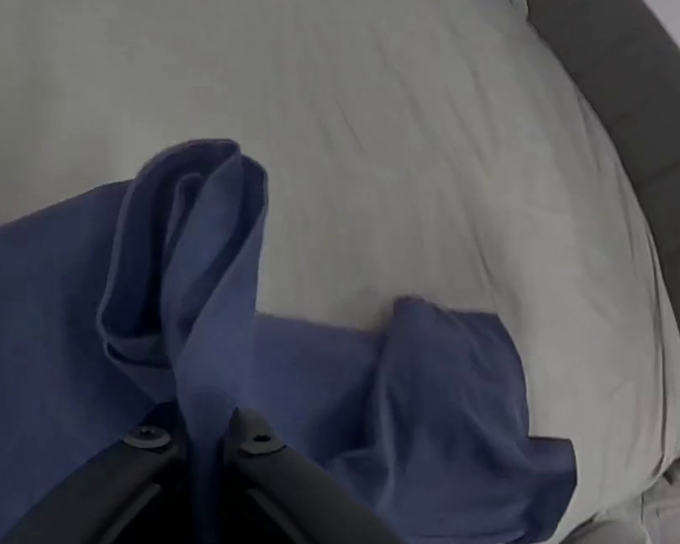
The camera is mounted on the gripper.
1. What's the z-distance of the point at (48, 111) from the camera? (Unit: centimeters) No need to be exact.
That's 20 centimeters.
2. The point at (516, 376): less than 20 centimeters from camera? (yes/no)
No
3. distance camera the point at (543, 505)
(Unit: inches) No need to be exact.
Close to 12 inches.
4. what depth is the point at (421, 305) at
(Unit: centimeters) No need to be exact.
33 centimeters, roughly.
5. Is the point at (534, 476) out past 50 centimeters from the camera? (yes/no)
No
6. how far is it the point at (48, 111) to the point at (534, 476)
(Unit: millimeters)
Just about 373 millimeters.
